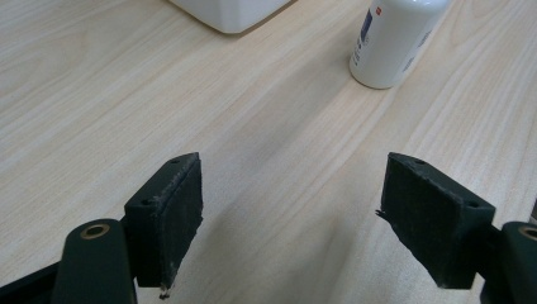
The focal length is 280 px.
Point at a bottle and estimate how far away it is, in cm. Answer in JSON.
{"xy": [402, 20], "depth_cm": 11.9}
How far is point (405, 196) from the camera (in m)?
0.084
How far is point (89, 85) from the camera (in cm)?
15.1
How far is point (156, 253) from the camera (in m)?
0.065
